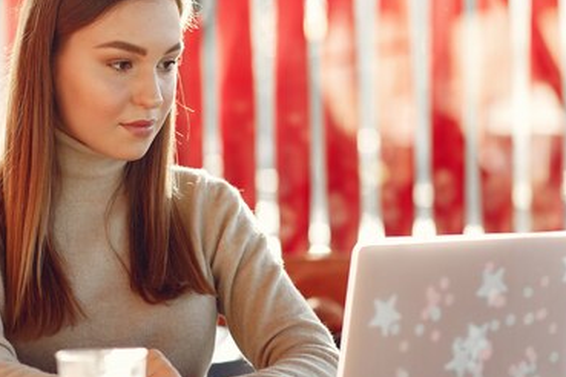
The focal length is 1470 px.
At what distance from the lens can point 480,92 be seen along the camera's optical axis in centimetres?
387

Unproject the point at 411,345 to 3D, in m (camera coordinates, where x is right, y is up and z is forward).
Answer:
(0.11, -0.14, 1.27)

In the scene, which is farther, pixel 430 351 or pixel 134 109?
pixel 134 109

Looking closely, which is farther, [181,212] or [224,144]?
[224,144]

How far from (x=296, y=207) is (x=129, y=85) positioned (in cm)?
203

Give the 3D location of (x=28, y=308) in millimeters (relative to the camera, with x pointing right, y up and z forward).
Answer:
(-312, -147, 1791)

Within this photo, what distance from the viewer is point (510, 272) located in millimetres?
1316

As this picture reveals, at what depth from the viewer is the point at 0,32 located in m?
3.74

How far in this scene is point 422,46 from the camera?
390 cm

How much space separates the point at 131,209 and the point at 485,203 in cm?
204

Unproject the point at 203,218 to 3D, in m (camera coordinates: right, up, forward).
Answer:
(-0.11, -0.04, 2.02)

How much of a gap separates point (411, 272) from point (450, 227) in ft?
8.60

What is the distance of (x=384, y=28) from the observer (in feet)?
12.6

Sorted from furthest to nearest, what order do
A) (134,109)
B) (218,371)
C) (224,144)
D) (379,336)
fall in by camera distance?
(224,144) > (218,371) > (134,109) > (379,336)

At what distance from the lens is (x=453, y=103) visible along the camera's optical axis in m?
3.86

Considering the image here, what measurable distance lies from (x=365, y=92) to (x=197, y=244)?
198 cm

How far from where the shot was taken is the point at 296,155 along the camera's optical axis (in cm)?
382

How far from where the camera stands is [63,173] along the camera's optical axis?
6.31ft

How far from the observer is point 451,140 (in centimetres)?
385

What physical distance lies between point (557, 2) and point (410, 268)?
276 centimetres

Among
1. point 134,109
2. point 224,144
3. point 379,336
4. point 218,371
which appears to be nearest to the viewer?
point 379,336

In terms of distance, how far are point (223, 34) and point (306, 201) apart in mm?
481
